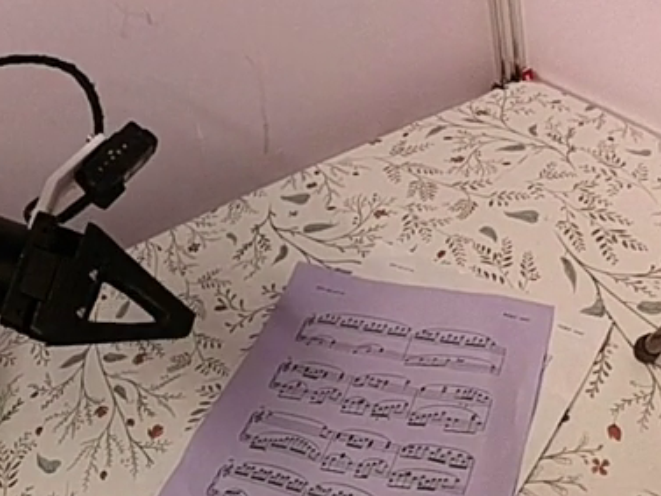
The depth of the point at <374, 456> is 354mm.
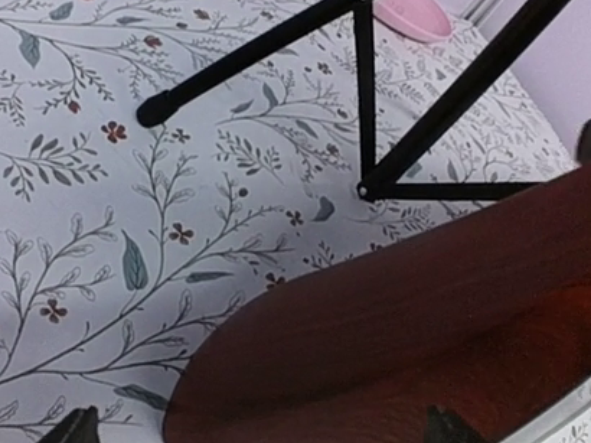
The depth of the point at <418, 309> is 127mm.
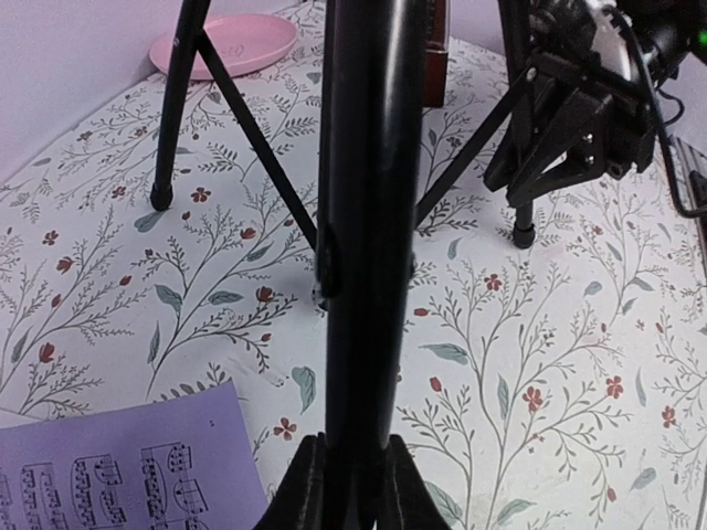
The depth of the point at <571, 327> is 242mm.
